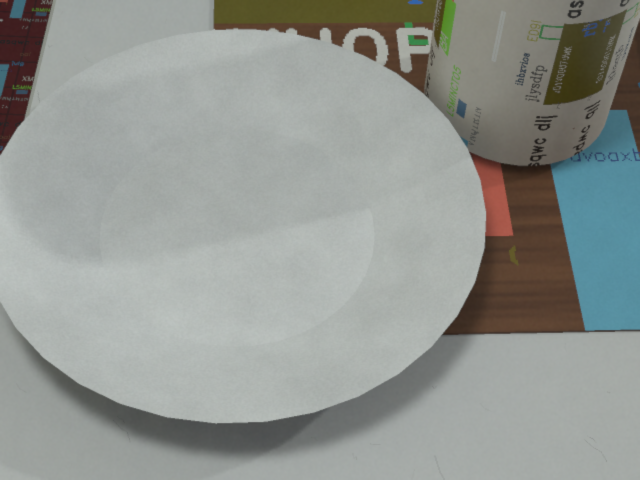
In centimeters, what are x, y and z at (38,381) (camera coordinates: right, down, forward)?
(-9.4, 4.7, 40.1)

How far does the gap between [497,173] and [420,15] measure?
0.091 metres

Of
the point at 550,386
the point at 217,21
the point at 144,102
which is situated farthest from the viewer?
the point at 217,21

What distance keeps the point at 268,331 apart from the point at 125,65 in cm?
12.6

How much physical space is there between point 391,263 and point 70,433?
0.124m

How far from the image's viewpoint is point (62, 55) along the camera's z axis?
1.619 feet

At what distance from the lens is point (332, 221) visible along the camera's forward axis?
439mm

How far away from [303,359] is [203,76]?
5.19 inches

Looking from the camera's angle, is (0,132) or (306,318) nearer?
(306,318)

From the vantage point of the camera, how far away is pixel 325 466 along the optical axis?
1.265 ft

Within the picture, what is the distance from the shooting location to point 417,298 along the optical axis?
40.7cm

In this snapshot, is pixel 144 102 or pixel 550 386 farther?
pixel 144 102

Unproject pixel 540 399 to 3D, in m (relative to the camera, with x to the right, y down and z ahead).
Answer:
(0.074, 0.053, 0.403)

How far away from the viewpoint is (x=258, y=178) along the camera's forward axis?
0.450 m

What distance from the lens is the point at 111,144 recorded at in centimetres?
45.2

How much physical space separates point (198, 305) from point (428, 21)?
0.571 feet

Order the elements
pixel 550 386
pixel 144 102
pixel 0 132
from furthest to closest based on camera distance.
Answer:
pixel 0 132, pixel 144 102, pixel 550 386

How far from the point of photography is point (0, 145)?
1703 mm

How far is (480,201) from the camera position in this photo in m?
0.426

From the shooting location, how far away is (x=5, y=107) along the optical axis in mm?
1747

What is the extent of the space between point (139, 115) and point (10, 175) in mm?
57

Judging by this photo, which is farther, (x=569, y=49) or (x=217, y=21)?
(x=217, y=21)

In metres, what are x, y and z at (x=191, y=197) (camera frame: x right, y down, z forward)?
(-0.047, -0.016, 0.444)
